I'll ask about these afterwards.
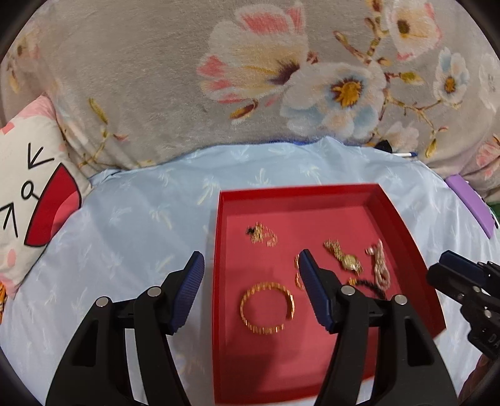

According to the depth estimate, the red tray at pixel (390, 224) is 22cm from the camera.
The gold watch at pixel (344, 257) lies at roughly 22cm from the camera.
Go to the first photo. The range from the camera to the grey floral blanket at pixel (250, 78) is 26cm.
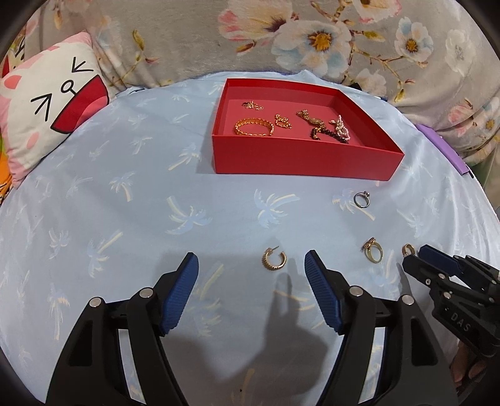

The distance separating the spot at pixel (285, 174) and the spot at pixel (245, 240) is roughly 9cm.
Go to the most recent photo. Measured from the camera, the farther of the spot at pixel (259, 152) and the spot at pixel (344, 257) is the spot at pixel (259, 152).
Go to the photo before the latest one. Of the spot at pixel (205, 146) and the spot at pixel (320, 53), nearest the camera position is the spot at pixel (320, 53).
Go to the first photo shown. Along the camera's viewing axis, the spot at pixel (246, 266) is 22cm out.
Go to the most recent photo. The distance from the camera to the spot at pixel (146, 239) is 15cm.
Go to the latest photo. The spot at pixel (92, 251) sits 13cm from the camera.
